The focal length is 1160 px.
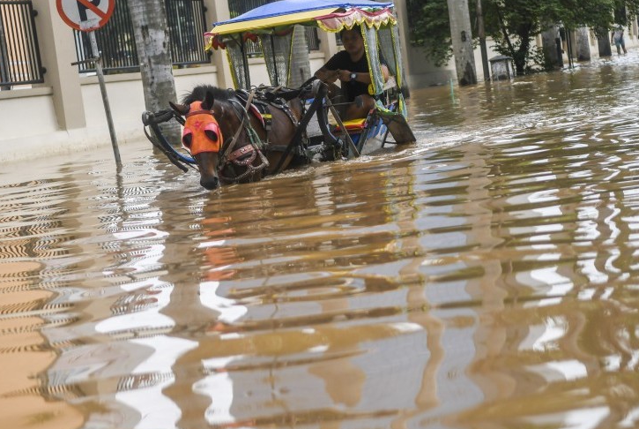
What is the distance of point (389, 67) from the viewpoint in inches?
590

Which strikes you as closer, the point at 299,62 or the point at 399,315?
the point at 399,315

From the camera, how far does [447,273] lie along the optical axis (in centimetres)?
496

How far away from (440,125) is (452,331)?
12874 millimetres

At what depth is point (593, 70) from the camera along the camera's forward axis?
32.8m

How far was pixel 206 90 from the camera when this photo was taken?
428 inches

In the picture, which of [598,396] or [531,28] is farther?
[531,28]

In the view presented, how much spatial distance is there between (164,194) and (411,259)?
572 cm

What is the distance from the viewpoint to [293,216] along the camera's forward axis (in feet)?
25.6

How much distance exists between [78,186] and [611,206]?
7521 millimetres

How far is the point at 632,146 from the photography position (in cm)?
1009

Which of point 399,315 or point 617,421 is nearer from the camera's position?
point 617,421

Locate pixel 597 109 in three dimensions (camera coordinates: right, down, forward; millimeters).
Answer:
(3711, -1408, 15592)

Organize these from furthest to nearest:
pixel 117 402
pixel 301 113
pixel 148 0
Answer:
1. pixel 148 0
2. pixel 301 113
3. pixel 117 402

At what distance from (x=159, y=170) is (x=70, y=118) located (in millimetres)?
6301

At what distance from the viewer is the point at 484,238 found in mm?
5786

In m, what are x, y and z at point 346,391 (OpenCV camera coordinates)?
(0.08, 0.50, 3.31)

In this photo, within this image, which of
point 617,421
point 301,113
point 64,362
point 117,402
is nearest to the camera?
point 617,421

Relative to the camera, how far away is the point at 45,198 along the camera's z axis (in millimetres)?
11594

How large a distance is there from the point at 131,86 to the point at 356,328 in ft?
62.3

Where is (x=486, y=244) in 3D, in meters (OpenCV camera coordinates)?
(0.81, 0.14, 5.61)

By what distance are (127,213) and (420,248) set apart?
416cm

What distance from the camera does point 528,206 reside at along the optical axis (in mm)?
6878
